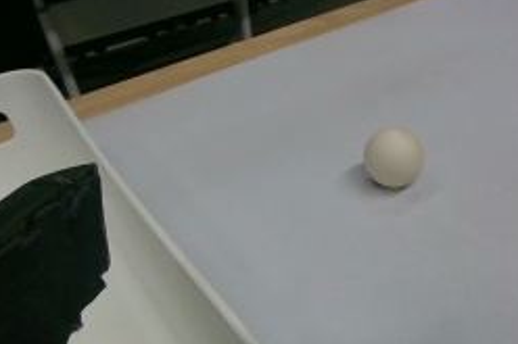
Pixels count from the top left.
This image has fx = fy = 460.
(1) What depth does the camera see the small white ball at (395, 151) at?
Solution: The camera is 29.3 centimetres from the small white ball at (395, 151).
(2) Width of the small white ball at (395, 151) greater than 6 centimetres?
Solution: No.
